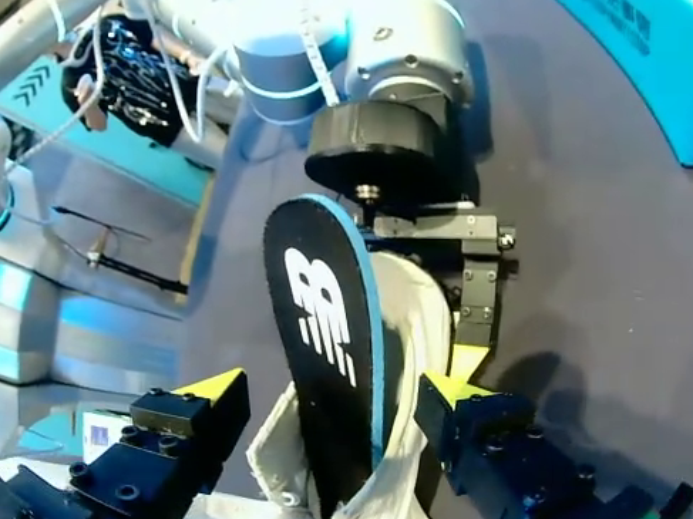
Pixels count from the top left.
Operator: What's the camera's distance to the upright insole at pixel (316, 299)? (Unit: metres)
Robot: 0.121
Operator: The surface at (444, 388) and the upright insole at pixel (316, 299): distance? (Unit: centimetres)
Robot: 6.1
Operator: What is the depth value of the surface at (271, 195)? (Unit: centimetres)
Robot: 38.4
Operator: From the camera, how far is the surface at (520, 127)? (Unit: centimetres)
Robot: 21.7
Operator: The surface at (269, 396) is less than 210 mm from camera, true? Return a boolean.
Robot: false
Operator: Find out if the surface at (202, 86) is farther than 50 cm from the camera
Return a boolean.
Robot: false
